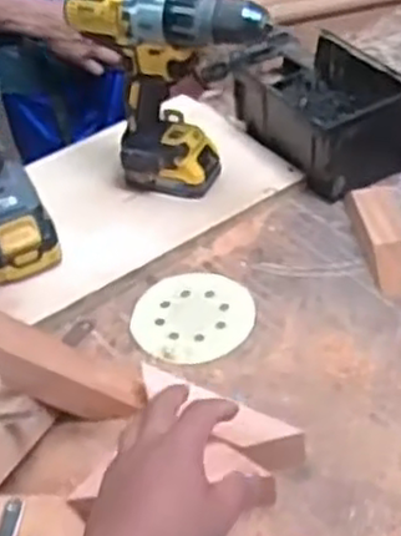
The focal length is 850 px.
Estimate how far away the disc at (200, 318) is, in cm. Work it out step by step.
Endpoints: (130, 318), (256, 318)
Physical size ~ 12.5 cm
Size in the image = 256 - 130 = 126 px
Depth = focal length * physical size / size in the image = 850 * 12.5 / 126 = 84.3 cm
